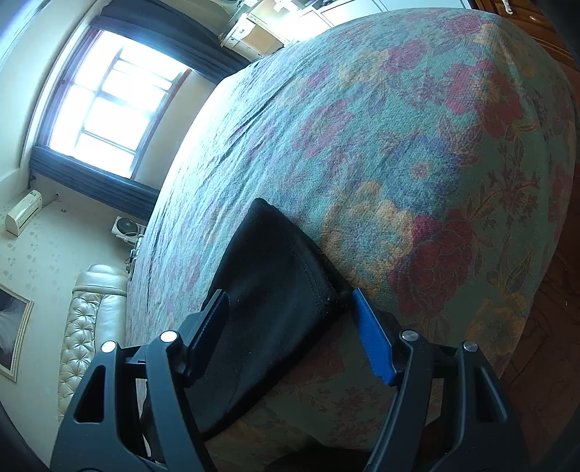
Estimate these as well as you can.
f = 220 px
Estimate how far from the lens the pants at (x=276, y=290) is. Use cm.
roughly 20.8 cm
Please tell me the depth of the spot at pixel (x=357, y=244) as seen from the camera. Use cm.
roughly 17.5 cm
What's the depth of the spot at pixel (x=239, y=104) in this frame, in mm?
roughly 607 mm
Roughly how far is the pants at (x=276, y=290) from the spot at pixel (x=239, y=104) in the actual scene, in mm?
roughly 631 mm
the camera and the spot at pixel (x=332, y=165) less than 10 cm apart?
no
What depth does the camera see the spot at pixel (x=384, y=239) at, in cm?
roughly 15.8 cm
